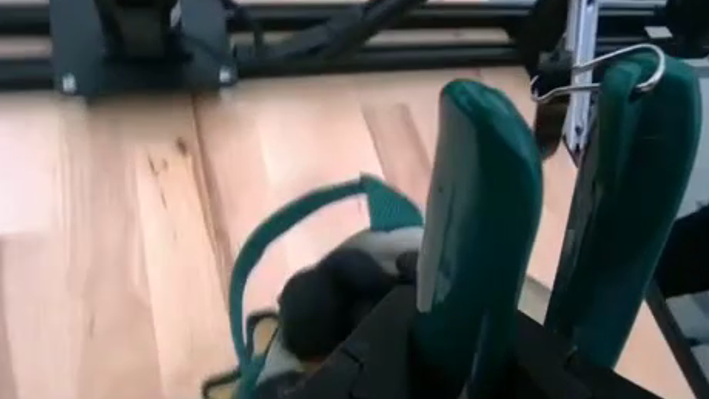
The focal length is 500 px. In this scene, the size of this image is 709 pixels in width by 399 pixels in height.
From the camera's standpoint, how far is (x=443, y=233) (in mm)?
70

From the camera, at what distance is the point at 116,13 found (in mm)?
360

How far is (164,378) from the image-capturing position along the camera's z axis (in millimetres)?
308

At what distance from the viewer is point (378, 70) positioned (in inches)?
18.63

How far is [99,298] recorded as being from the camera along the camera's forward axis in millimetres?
326

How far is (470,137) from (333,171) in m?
0.350

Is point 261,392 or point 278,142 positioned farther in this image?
point 278,142

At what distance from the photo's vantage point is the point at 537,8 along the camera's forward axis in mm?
475

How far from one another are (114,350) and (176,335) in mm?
35

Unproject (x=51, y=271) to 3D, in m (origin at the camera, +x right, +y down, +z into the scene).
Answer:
(-0.190, 0.046, 0.329)

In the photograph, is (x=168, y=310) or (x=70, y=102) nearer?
(x=168, y=310)

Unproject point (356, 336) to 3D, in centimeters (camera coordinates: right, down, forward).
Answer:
(0.1, 2.2, 8.0)

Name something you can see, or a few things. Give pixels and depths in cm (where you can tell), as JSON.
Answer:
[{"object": "wire clasp", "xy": [598, 73]}, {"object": "green handles", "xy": [470, 308], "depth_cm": 7.0}]

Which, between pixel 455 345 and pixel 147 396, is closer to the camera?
pixel 455 345

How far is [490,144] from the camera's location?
0.060 m

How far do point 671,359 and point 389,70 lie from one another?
354 mm

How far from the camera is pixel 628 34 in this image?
584mm

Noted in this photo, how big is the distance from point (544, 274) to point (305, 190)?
0.207m
